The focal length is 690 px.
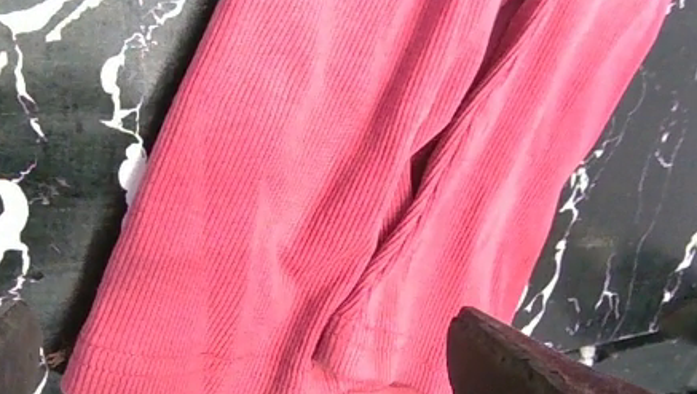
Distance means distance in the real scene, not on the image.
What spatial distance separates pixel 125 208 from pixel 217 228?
2.6cm

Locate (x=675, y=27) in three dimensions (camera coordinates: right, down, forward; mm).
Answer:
(131, -68, 303)

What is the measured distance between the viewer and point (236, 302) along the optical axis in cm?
19.9

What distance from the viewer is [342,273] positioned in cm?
21.5

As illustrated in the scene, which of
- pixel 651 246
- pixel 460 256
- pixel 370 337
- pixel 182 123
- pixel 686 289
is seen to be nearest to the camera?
pixel 182 123

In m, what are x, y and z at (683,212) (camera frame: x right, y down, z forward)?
(0.160, 0.008, 0.358)

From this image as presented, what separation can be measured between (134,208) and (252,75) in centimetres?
4.6

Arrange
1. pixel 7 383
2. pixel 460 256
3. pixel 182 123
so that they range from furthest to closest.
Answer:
pixel 460 256 > pixel 182 123 > pixel 7 383

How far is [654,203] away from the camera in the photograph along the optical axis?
1.114 feet

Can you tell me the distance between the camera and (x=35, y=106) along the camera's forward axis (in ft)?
0.522

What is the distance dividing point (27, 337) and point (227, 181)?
7.0 cm

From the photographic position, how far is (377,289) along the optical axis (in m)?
0.223

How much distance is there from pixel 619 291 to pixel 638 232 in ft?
0.100

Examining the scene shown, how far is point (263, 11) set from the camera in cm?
17.6

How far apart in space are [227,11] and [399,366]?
0.138 m

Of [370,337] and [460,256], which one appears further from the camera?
[460,256]

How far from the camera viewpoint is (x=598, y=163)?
30.3 cm

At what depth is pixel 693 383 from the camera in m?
0.437

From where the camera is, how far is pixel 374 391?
25.3cm

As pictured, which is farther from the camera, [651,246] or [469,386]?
[651,246]

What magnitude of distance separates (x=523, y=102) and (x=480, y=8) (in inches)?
2.08

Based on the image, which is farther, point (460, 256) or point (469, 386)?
point (460, 256)

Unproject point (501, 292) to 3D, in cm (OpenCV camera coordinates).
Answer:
(5.9, 3.8, 27.9)
